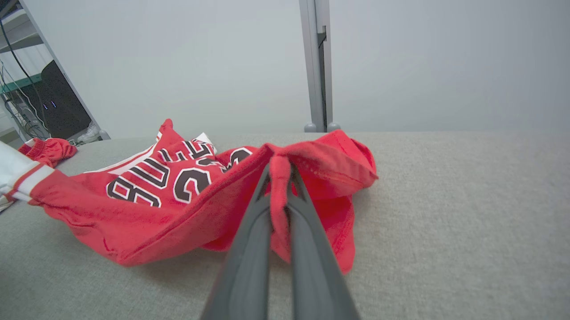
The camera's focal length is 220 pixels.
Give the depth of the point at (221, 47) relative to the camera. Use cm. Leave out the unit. 60.3
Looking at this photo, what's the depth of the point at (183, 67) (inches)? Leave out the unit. 26.4
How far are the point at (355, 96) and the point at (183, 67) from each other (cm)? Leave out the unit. 52.3
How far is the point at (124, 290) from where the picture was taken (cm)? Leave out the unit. 17.7
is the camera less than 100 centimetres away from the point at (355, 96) yep
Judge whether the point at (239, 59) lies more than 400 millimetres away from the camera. yep
